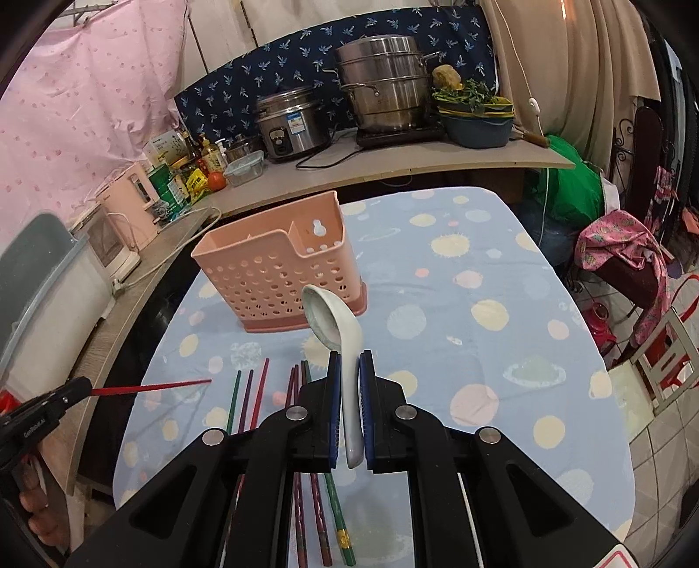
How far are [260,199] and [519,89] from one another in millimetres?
1046

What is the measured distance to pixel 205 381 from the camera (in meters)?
0.334

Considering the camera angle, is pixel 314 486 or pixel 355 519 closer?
pixel 355 519

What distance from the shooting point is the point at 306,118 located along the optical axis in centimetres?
78.1

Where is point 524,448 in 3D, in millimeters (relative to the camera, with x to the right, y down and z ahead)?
(159, 142, 181)

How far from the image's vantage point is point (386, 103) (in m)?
0.645

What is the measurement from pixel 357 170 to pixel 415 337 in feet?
1.660

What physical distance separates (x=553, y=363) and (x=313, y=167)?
75.1 centimetres

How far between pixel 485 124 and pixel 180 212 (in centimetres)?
100.4

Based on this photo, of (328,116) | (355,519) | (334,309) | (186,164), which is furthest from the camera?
(328,116)

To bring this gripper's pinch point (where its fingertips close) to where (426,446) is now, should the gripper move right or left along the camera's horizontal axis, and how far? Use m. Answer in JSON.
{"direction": "right", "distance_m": 0.018}

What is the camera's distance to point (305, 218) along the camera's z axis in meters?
0.316

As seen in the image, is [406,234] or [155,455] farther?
[406,234]

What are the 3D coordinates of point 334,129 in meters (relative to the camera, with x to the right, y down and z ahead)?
(-0.076, -0.749, 1.070)

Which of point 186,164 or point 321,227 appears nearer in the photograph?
point 321,227

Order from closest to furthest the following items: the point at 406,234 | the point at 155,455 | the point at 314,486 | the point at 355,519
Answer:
the point at 355,519, the point at 314,486, the point at 155,455, the point at 406,234

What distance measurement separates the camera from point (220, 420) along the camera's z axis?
0.934ft

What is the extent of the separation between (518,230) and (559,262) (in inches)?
29.85

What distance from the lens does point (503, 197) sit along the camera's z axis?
0.727 m

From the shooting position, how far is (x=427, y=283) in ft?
1.166

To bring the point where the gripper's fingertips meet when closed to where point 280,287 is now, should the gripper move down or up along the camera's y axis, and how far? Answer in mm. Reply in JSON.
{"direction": "up", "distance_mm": 44}

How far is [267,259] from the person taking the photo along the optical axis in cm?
28.3

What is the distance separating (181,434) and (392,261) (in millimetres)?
397

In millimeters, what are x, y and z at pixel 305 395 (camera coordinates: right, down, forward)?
(-16, 35, 88)

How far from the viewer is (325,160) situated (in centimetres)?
77.7

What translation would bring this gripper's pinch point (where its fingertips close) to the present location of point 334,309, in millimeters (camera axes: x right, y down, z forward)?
(-10, -29, 6)

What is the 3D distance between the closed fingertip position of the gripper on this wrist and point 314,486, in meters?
0.172
